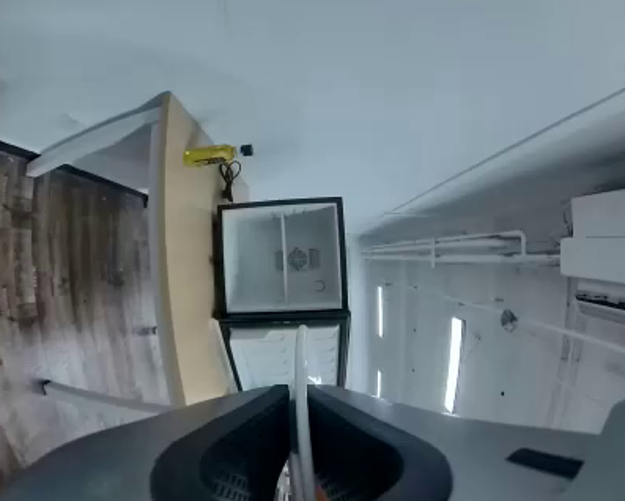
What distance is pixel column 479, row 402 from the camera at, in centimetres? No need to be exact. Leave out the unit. 245
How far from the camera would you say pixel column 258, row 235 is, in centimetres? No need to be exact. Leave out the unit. 101
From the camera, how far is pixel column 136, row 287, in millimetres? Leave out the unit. 1199
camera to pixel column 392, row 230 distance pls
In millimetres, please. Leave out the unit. 4192
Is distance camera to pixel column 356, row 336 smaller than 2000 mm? No
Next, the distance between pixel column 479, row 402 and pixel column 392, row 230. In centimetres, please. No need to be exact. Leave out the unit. 299
